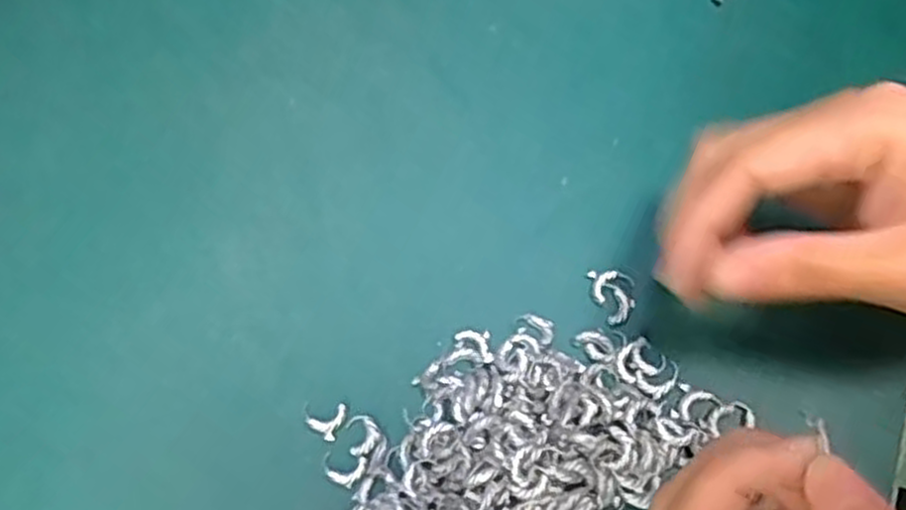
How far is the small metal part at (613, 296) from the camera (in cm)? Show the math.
Opposite edges: (610, 269), (610, 326)
Actual span ≈ 2.1 cm
Span in pixels = 326 - 269 = 57 px
Focal length ≈ 800 px
Distance = focal length · actual span / span in pixels = 800 · 2.1 / 57 = 29.5 cm
